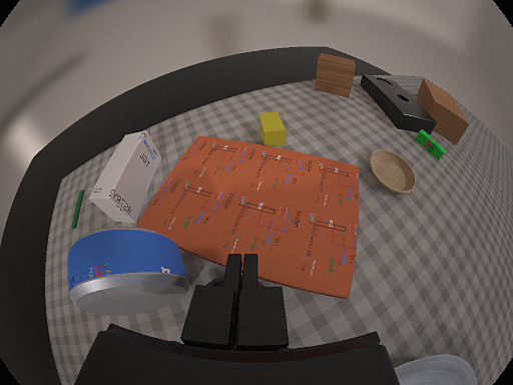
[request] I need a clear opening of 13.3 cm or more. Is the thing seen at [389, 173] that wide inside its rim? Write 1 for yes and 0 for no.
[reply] 0
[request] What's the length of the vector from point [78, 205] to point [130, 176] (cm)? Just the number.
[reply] 13.2
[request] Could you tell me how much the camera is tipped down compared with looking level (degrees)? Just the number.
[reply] 54
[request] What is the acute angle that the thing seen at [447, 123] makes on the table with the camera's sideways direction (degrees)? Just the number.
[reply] 55
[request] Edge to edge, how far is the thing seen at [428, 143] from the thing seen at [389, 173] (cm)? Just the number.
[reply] 9.5
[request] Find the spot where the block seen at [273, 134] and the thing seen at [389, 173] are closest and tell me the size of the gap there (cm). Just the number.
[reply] 10.3
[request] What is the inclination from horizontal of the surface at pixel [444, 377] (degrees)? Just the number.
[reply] 25
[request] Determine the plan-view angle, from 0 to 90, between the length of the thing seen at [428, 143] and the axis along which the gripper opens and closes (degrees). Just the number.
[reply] 62
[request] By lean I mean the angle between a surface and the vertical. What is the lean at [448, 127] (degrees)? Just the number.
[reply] 0
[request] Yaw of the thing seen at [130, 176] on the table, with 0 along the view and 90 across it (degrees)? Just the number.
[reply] 6
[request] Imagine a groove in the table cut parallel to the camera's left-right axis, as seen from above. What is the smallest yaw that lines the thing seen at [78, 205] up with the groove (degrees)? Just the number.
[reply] 70
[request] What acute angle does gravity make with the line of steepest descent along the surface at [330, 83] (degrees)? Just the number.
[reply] 0
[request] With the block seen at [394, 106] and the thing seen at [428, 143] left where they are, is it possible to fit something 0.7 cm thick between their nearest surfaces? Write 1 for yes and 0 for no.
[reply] 1
